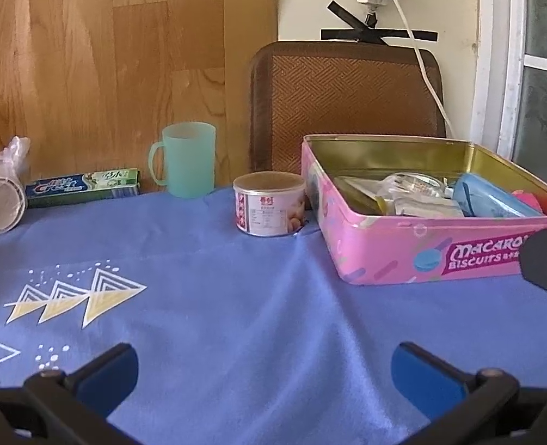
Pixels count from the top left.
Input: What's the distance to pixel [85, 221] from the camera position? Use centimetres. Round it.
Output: About 49 cm.
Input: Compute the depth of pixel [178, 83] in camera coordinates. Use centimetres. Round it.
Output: About 60 cm.
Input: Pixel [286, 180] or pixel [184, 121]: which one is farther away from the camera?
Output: Pixel [184, 121].
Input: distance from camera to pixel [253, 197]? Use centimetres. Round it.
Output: About 43 cm.
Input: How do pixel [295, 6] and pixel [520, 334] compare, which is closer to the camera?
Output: Pixel [520, 334].
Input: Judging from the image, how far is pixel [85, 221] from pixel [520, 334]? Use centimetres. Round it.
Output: About 51 cm.
